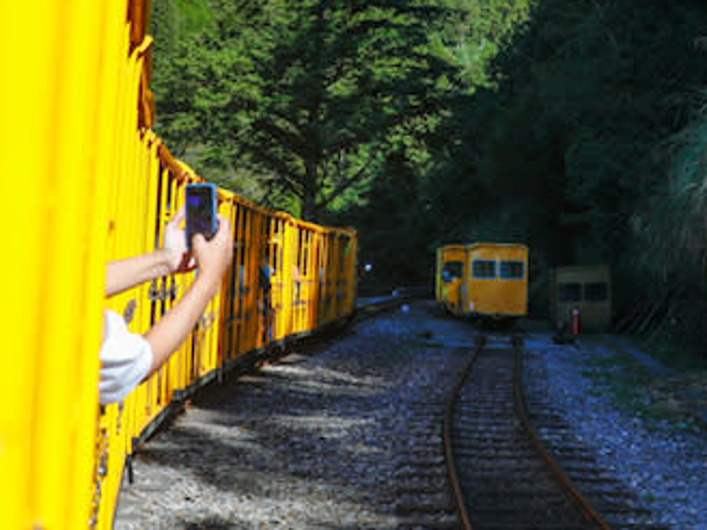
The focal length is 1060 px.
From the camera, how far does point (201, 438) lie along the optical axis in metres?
11.3

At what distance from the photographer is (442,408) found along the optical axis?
1414 centimetres

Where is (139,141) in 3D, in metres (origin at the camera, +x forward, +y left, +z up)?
(6.99, 1.34, 0.80)

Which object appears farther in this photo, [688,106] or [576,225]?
[576,225]

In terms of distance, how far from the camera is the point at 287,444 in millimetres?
11399

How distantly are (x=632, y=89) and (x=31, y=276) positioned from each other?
28.4 m

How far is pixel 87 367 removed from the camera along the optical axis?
2.12 meters

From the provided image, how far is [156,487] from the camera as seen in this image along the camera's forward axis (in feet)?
29.3

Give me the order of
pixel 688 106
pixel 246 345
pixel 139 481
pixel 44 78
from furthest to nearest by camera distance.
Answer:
pixel 688 106 > pixel 246 345 > pixel 139 481 > pixel 44 78

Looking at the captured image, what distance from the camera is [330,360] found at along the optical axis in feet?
67.1

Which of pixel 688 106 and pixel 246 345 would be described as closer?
pixel 246 345

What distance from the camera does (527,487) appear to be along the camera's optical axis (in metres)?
9.30

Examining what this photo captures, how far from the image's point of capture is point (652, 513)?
27.4ft

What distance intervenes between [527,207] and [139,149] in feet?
118

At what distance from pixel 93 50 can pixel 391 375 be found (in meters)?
17.0

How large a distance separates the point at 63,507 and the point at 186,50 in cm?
4713

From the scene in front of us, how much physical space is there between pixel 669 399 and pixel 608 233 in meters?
17.3

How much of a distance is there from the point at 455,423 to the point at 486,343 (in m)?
14.1

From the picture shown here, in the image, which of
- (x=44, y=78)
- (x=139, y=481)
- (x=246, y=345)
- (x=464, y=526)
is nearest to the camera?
(x=44, y=78)

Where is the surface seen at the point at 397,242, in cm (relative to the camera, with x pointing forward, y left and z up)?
(5896, -256, 130)

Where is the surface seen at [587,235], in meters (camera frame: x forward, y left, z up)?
(35.82, -8.05, 0.99)

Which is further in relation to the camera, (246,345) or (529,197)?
(529,197)

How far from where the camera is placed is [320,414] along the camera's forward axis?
1348cm
